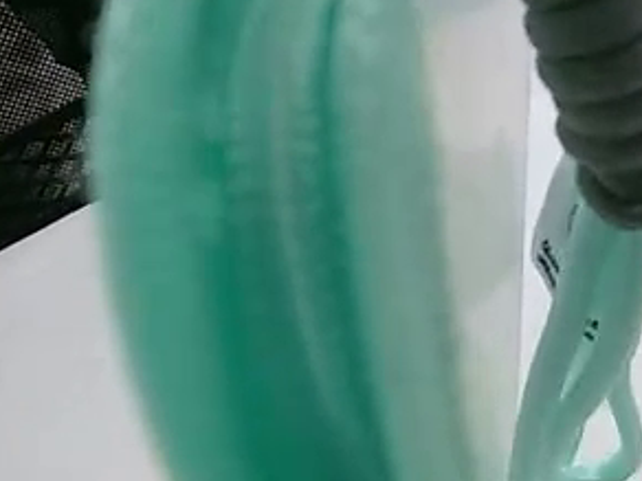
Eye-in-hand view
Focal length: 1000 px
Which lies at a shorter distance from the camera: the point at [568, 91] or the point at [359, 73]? From the camera's viewpoint, the closer of the point at [568, 91] and the point at [359, 73] is the point at [359, 73].
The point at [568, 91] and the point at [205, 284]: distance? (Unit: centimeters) From the point at [568, 91] to the point at [205, 284] it is 7.0 centimetres.
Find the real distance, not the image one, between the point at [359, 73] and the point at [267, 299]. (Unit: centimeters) The point at [359, 73] and the point at [267, 299] sit about 2.8 centimetres from each other.
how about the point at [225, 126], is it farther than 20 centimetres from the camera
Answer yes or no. No
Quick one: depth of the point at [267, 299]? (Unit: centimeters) The point at [267, 299] is at a depth of 11.8 centimetres.
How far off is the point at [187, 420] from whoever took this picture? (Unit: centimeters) From the look of it, the point at [187, 420] is 11.9 centimetres from the camera.
